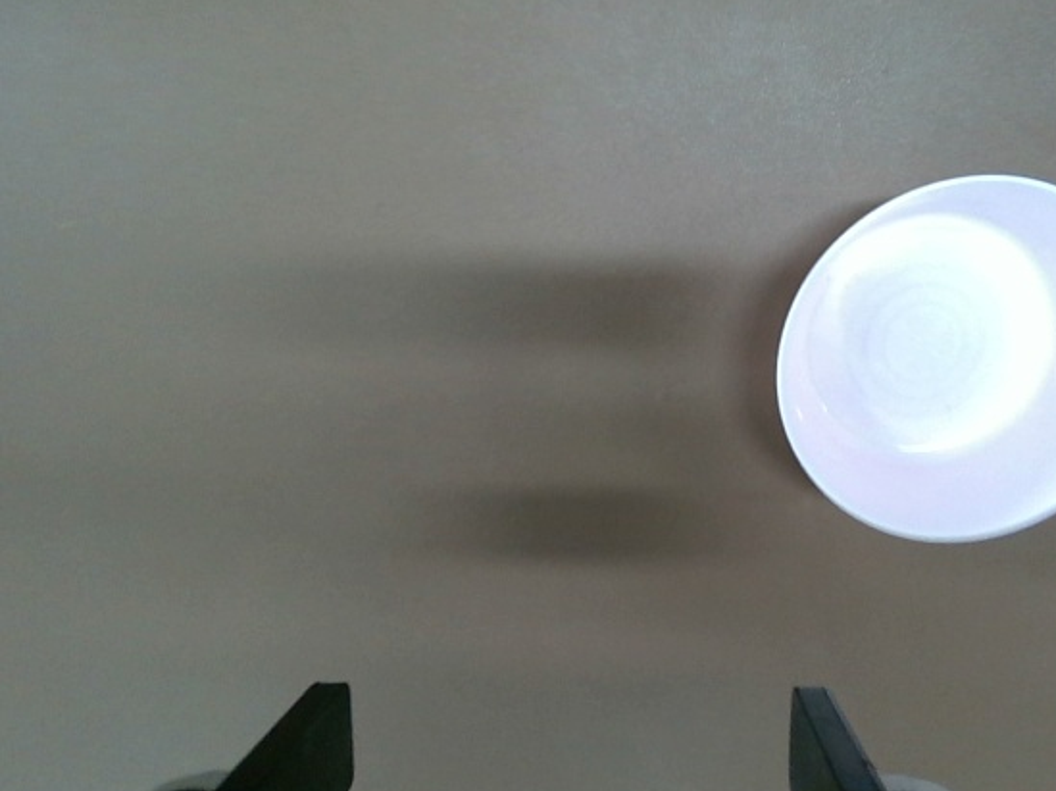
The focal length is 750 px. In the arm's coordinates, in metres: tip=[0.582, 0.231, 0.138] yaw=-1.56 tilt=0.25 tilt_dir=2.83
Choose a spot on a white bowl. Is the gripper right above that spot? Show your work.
White bowl: pixel (972, 345)
Going straight down, the gripper lands at: (624, 453)
Error right in the image ≈ 0.133 m
Error up in the image ≈ 0.045 m
Image right, in the arm's axes = (cos(yaw), sin(yaw)) = (cos(-1.56), sin(-1.56)) = (0.011, -1.000)
Image up, in the arm's axes = (-sin(yaw), cos(yaw)) = (1.000, 0.011)
Move = error right · image right + error up · image up = 0.133 · (0.011, -1.000) + 0.045 · (1.000, 0.011) = (0.046, -0.133) m
Goal = tip + move = (0.582, 0.231) + (0.046, -0.133) = (0.628, 0.098) m
Distance to move = √(0.046² + (-0.133)²) = 0.141 m
Lined up (within 0.02 m)? 0.141 ≥ 0.02, so no
